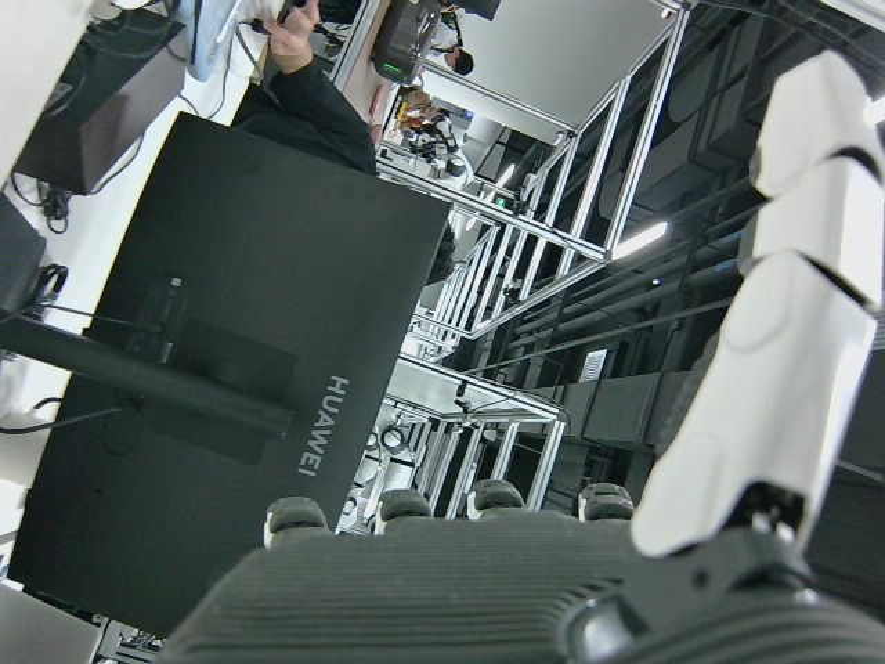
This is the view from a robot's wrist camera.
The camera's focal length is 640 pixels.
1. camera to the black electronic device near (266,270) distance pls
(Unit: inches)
26.6
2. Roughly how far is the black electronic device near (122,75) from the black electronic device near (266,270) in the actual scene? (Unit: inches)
9.0
